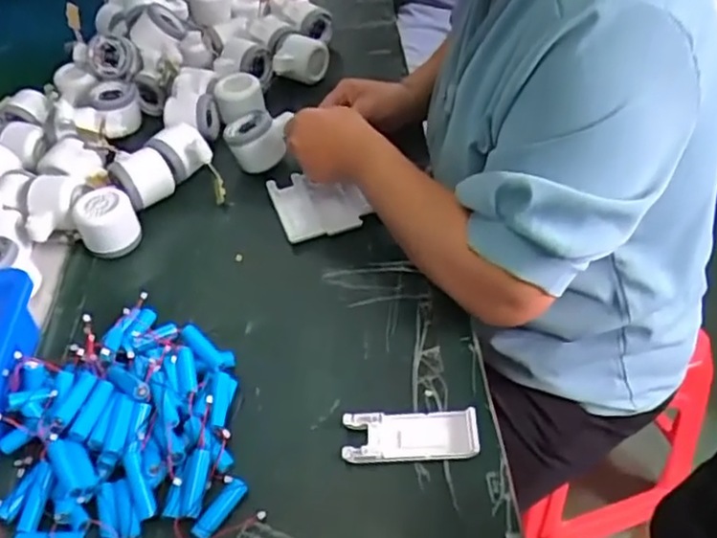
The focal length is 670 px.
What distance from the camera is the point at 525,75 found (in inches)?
20.28

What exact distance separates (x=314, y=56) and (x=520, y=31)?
452mm

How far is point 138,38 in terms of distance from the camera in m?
0.90

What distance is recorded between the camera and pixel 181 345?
0.60m

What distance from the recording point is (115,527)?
1.619 feet

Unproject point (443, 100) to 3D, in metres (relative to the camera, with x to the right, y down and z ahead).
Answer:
(0.087, -0.173, 0.690)

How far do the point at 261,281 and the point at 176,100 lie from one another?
1.004 feet

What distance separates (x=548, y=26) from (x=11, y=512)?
1.787 feet

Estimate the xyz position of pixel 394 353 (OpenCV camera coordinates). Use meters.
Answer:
(0.032, 0.075, 0.599)

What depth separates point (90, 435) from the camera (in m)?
0.52

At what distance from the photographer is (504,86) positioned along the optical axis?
544 mm

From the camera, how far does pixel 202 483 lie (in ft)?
1.68

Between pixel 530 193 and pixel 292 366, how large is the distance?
0.840ft

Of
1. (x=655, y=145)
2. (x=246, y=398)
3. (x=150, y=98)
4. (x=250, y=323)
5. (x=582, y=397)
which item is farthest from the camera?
(x=150, y=98)

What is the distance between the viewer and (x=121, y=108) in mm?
863

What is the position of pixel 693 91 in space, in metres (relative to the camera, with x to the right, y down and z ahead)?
(0.246, -0.130, 0.493)

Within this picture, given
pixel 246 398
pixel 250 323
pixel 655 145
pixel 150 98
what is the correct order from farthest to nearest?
pixel 150 98, pixel 250 323, pixel 246 398, pixel 655 145

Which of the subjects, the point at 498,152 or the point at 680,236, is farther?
the point at 680,236

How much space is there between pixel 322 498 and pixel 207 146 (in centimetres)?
42.8

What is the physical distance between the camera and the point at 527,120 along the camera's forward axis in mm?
511

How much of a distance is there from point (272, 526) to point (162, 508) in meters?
0.09

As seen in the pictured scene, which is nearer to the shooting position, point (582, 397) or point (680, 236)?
point (680, 236)

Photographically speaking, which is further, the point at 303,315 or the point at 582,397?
the point at 582,397
